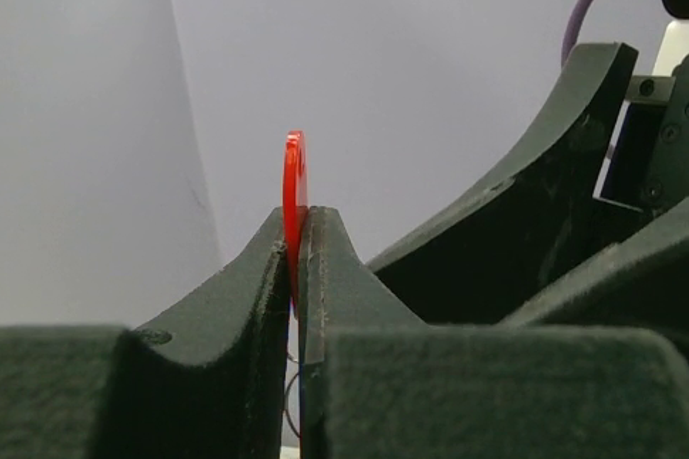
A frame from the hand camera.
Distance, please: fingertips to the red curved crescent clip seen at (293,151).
2.9 centimetres.
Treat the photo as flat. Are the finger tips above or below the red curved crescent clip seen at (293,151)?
Below.
